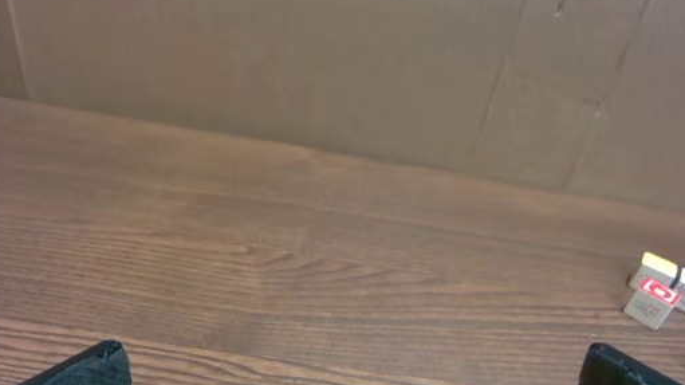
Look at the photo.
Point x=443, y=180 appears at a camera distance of 592 mm.
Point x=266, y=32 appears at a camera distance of 572 mm.
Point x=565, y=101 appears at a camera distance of 574 mm.
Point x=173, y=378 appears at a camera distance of 266 mm.
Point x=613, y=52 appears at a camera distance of 544 mm.
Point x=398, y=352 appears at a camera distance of 313 mm.
